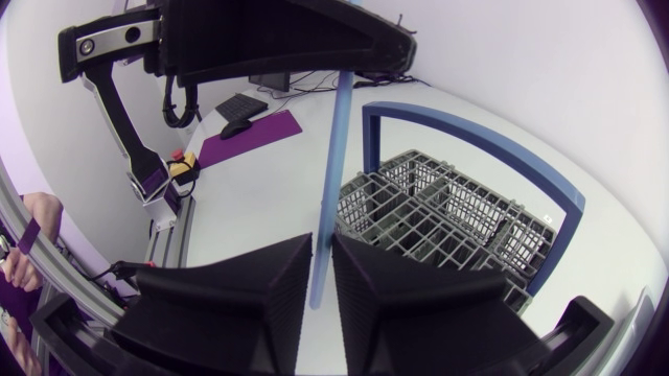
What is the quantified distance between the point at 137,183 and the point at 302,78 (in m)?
1.156

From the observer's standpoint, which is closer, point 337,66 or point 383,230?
point 337,66

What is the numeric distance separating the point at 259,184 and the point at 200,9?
18.64 inches

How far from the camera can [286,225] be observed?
0.404 metres

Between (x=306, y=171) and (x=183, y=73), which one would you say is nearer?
(x=183, y=73)

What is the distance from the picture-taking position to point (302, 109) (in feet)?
2.854

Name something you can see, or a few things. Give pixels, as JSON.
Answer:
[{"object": "blue utensil", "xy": [337, 157]}, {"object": "basket", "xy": [450, 213]}]

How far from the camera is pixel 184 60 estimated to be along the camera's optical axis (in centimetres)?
7.1

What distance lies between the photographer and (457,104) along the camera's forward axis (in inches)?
26.39

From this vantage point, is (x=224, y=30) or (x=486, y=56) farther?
(x=486, y=56)

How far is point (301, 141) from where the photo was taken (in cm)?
64.9

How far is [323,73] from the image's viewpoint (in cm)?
133.1

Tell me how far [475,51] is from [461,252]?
2.315 ft

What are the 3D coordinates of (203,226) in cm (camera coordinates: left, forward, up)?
(25.2, 44.0, -10.4)

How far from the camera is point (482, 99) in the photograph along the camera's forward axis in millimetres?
628

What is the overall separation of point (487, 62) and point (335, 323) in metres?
0.773

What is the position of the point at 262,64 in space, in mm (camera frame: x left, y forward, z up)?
(21, 72, 38)

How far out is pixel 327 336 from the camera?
23.6cm
